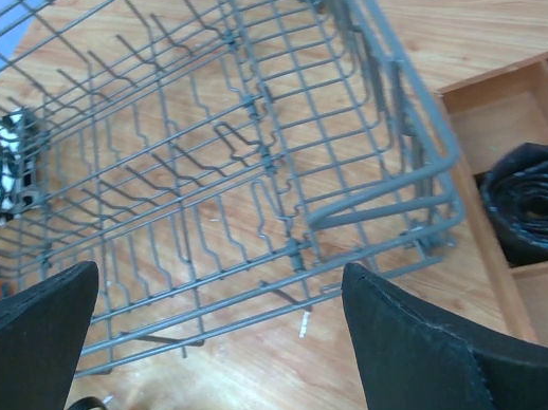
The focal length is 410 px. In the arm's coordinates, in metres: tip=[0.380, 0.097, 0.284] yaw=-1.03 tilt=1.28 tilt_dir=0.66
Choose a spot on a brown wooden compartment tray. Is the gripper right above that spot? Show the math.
Brown wooden compartment tray: pixel (500, 110)
Going straight down, the gripper lands at: (338, 341)
Offset right in the image ~ 0.171 m
Offset up in the image ~ 0.198 m
Image right, in the arm's axes = (cos(yaw), sin(yaw)) = (cos(-1.03), sin(-1.03)) = (0.515, -0.857)
Image up, in the arm's axes = (-sin(yaw), cos(yaw)) = (0.857, 0.515)
Move = offset right * image right + offset up * image up = 0.171 * (0.515, -0.857) + 0.198 * (0.857, 0.515) = (0.258, -0.045) m
New position = tip + move = (0.380, 0.097) + (0.258, -0.045) = (0.638, 0.052) m
Distance to move = sqrt(0.258**2 + (-0.045)**2) = 0.262 m
Lined up (within 0.02 m)? 0.262 >= 0.02, so no
